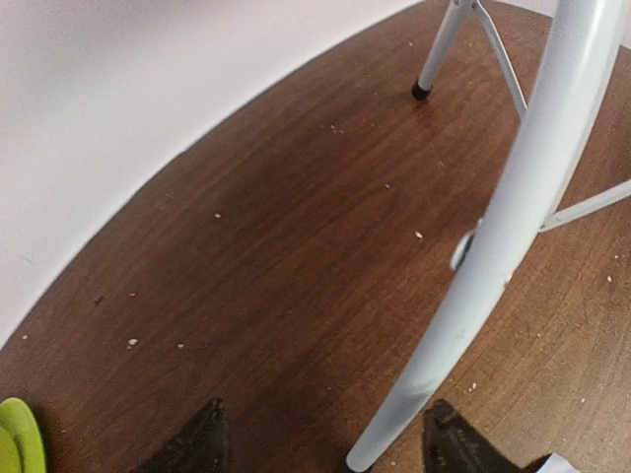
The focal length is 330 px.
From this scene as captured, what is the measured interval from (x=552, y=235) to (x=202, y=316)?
275 millimetres

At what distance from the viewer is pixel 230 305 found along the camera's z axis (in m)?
0.244

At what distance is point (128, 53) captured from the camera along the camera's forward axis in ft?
0.918

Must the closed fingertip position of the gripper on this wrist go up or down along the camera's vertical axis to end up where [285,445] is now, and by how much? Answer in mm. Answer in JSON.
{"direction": "down", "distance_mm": 72}

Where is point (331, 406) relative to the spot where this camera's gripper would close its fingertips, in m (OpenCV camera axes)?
(0.004, 0.046, 0.096)

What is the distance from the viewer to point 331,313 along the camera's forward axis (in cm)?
22.2

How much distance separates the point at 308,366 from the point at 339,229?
0.106m

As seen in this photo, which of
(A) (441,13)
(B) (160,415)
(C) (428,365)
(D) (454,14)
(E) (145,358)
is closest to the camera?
(C) (428,365)

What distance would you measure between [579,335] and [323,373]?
172mm

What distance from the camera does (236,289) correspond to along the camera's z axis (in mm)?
250

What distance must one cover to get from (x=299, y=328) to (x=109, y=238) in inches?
10.20

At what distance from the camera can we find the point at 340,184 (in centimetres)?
27.9

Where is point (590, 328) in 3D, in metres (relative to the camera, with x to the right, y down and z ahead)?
(0.177, 0.054, 0.167)

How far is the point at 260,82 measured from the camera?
0.410 meters

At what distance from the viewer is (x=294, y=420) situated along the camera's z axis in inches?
7.46

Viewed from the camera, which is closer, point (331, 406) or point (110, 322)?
point (331, 406)

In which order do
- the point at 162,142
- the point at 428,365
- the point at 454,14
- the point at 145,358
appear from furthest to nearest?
the point at 162,142 → the point at 145,358 → the point at 454,14 → the point at 428,365

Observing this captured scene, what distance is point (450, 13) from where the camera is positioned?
174 millimetres

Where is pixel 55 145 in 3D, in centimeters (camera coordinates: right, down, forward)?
(-29.8, -11.3, 27.5)

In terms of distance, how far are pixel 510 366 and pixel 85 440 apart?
1.120ft

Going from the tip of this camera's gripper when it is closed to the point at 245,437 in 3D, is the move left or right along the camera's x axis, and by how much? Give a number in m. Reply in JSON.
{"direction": "left", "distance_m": 0.052}

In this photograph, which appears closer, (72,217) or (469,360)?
(469,360)

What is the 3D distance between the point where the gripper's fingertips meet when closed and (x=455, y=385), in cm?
11.9

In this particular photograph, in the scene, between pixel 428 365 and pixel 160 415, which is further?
pixel 160 415

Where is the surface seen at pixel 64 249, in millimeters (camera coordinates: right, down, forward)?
(-334, 4, 339)

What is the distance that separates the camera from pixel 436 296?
8.27 inches

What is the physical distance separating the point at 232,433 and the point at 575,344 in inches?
9.18
